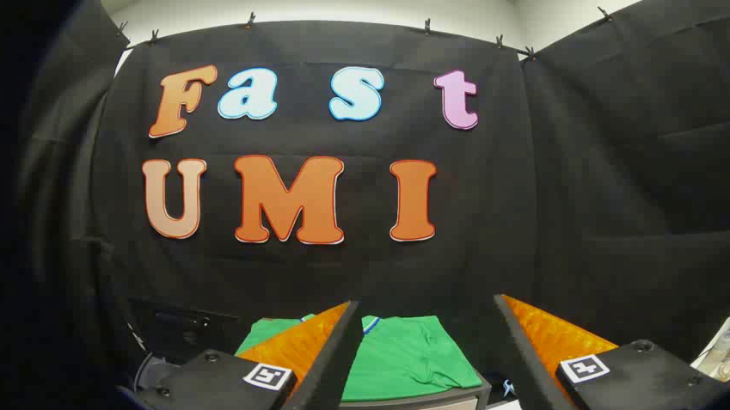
the camera and point <247, 212> less than 60 cm apart? Nope
Work out how much farther point <554, 174> lies from the camera than the folded green garment near <400, 364> does. Around 48 cm
Judging from the image, how far is point <256, 274> from the folded green garment near <400, 364>? Around 57 cm
